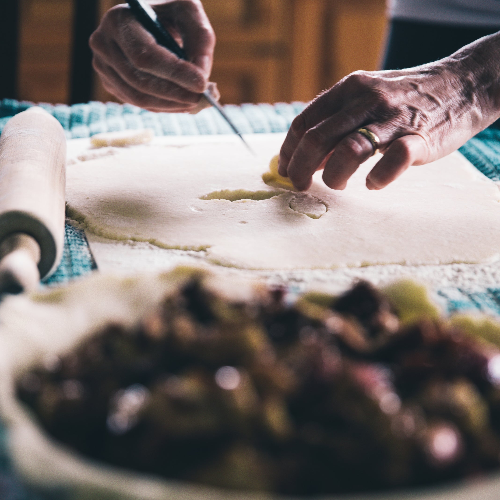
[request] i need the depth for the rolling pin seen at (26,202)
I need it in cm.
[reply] 68.2 centimeters
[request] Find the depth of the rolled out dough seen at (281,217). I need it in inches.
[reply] 32.2 inches
